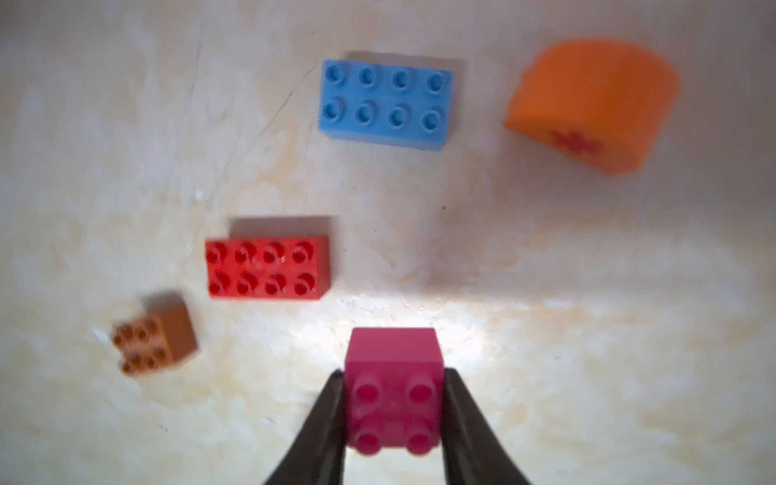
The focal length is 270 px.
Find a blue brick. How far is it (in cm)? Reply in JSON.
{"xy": [384, 103], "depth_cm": 13.9}
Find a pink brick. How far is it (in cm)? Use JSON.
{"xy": [394, 364], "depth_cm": 8.6}
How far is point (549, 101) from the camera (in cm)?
12.2
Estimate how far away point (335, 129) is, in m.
0.14
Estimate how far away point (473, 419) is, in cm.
7.0
